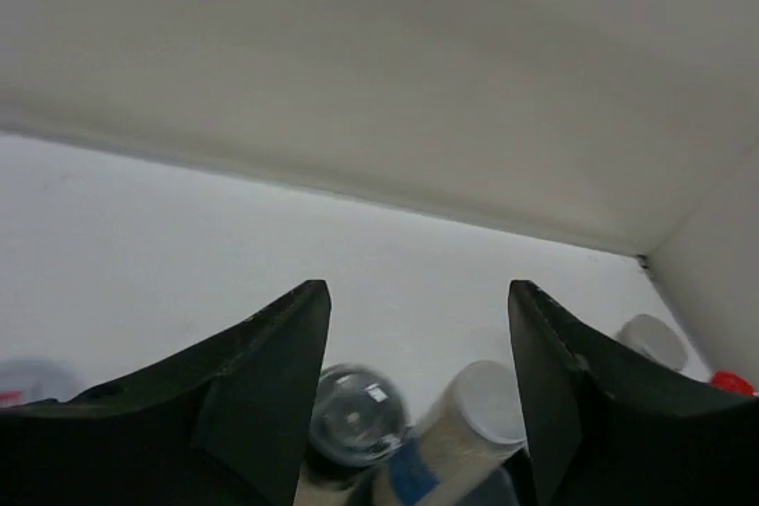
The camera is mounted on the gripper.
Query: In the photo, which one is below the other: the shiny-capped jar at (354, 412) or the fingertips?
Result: the shiny-capped jar at (354, 412)
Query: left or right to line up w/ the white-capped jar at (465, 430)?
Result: right
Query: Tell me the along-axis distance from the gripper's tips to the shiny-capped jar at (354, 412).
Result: 0.033 meters
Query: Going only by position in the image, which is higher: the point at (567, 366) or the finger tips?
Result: the finger tips
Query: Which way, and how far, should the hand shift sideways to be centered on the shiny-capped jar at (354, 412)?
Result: 0.040 meters to the left
